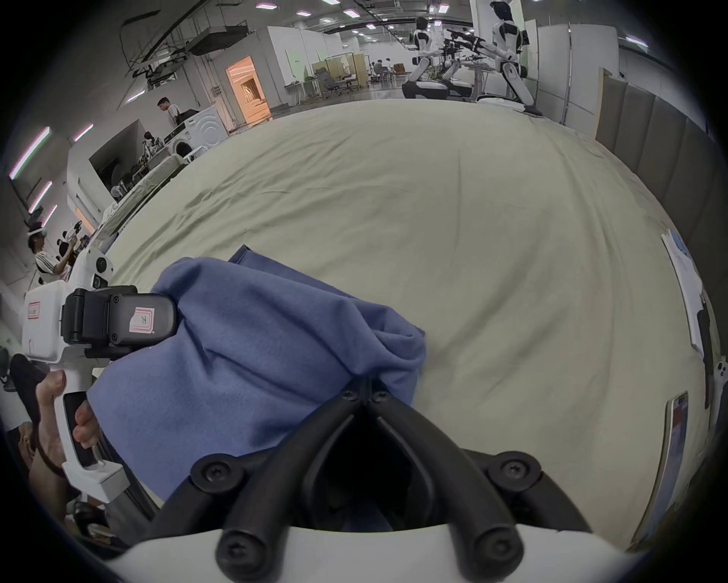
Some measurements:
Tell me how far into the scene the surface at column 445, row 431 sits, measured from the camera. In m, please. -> About 0.090 metres.
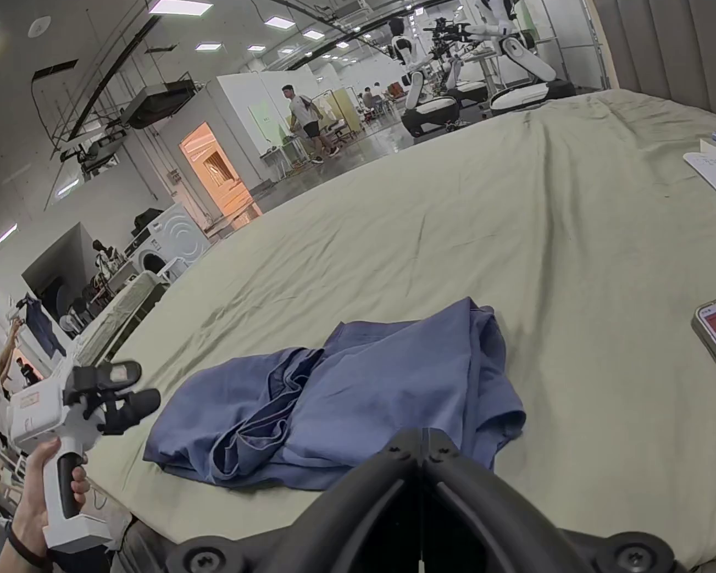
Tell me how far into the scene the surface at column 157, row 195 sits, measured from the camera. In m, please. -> About 6.835 metres.
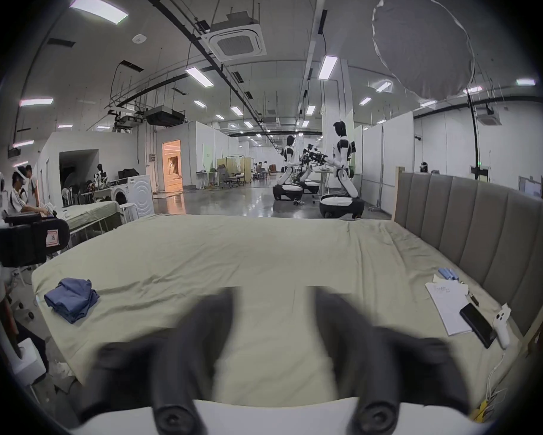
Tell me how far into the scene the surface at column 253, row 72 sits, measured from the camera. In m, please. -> About 5.404 metres.
